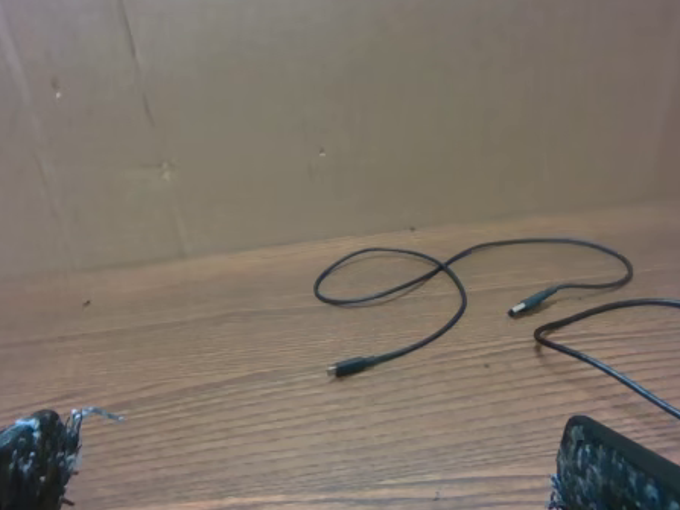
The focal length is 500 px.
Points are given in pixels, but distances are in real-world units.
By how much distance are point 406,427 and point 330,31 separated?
420mm

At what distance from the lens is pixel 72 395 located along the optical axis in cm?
40.9

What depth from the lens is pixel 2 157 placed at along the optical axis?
0.578 m

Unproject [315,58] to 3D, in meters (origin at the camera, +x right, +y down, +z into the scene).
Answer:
(-0.028, -0.220, 0.552)

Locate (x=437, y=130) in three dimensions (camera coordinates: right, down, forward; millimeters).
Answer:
(115, -148, 591)

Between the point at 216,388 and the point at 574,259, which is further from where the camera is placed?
the point at 574,259

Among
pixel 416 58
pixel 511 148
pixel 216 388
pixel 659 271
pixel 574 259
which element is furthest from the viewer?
pixel 511 148

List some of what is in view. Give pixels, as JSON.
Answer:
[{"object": "looped cable", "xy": [448, 270]}]

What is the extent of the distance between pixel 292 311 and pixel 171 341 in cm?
12.0

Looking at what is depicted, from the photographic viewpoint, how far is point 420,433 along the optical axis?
0.333 meters

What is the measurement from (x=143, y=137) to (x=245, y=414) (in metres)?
0.372

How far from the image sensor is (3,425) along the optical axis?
1.252 feet

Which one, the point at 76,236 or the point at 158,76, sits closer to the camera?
the point at 158,76

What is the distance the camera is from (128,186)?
601mm

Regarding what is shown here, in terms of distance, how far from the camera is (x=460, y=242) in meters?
0.587

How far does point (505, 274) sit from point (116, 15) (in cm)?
49.7

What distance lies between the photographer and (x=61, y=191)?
59.8cm

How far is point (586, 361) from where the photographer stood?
360mm
